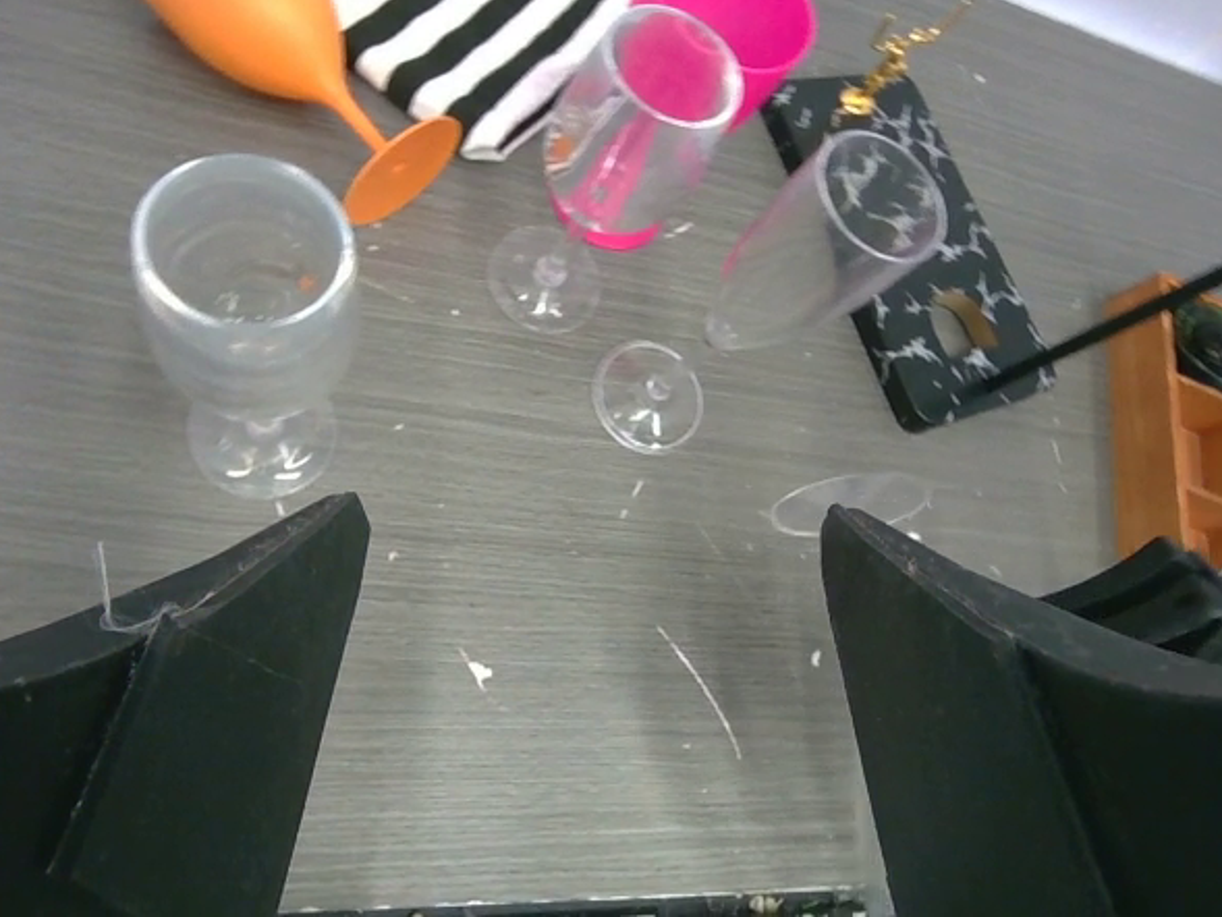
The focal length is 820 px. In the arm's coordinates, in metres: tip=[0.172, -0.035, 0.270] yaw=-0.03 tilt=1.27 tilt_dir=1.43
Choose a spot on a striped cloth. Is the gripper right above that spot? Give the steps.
Striped cloth: pixel (471, 19)
Where the gripper would land: (412, 647)
Error right in the image ≈ 0.000 m
Error up in the image ≈ 0.373 m
Image right, in the arm's axes = (cos(yaw), sin(yaw)) = (cos(-0.03), sin(-0.03)) = (1.000, -0.030)
Image up, in the arm's axes = (-sin(yaw), cos(yaw)) = (0.030, 1.000)
Move = error right × image right + error up × image up = 0.000 × (1.000, -0.030) + 0.373 × (0.030, 1.000) = (0.011, 0.373) m
Target = tip + move = (0.172, -0.035) + (0.011, 0.373) = (0.183, 0.338) m
Distance to move = √(0.011² + 0.373²) = 0.373 m
Lined up (within 0.02 m)? 0.373 ≥ 0.02, so no
